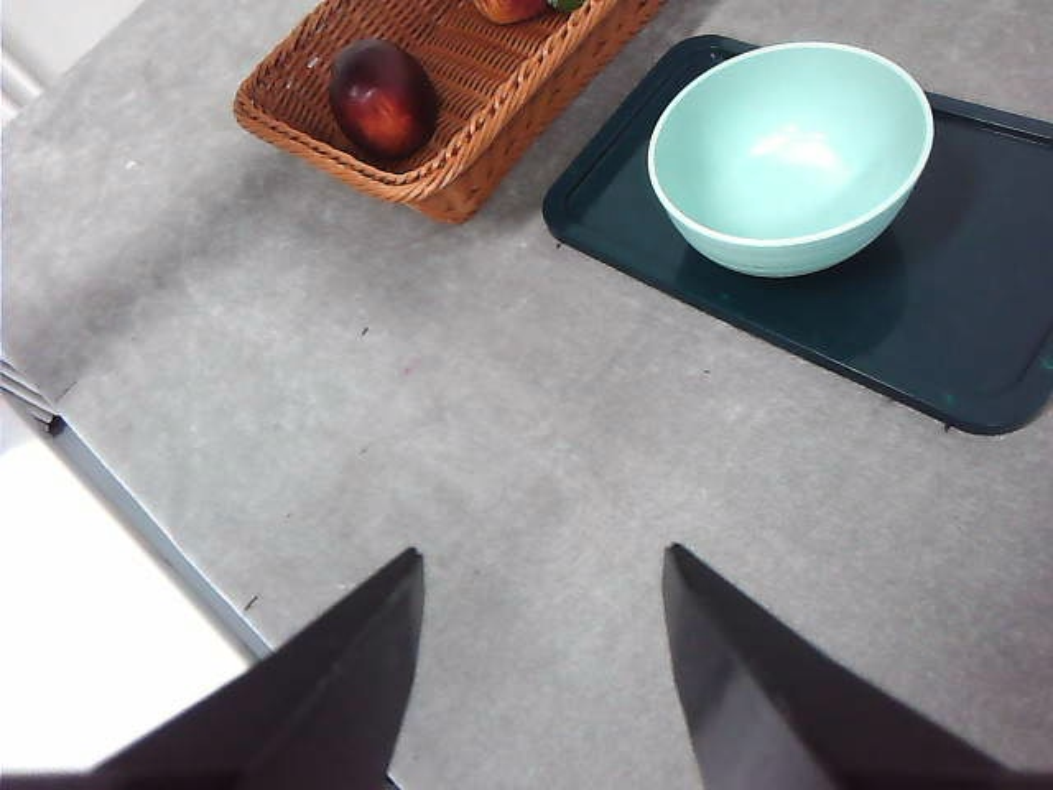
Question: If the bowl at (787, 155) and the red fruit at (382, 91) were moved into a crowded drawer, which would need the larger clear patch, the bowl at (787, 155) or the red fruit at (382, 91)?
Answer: The bowl

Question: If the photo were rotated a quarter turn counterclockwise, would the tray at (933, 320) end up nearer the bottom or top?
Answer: Top

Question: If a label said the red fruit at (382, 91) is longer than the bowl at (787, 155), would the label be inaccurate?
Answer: Yes

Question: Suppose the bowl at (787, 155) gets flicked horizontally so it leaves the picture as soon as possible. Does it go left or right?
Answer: Right

